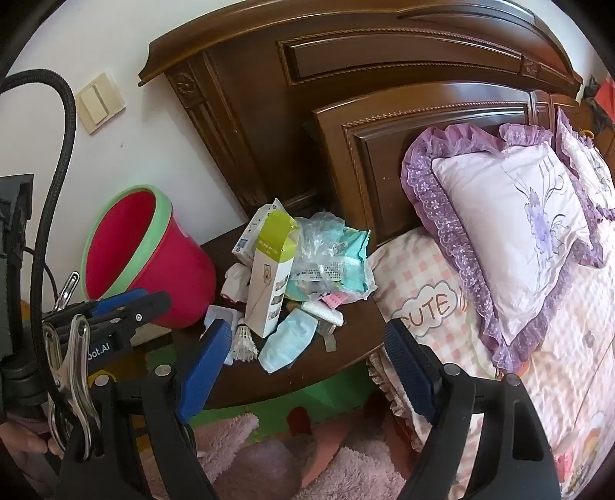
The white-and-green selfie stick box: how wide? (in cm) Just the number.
6

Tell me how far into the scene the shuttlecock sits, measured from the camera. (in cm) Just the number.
40

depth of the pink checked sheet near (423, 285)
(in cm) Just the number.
40

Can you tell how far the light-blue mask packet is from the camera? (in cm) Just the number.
41

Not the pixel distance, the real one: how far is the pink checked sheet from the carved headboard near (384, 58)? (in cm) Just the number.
43

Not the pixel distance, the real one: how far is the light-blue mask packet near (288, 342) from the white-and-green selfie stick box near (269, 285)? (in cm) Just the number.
12

